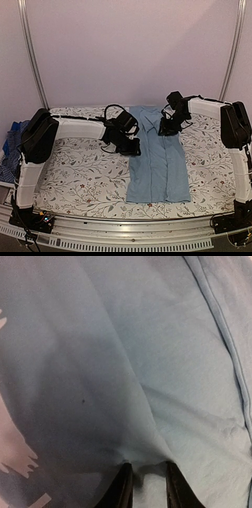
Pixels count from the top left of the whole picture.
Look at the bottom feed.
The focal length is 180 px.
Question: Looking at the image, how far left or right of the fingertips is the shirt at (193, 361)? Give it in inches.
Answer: 1.1 inches to the right.

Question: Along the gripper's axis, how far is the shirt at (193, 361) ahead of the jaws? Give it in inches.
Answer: 1.9 inches.

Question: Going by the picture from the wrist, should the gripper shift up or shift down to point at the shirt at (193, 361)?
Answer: Up.

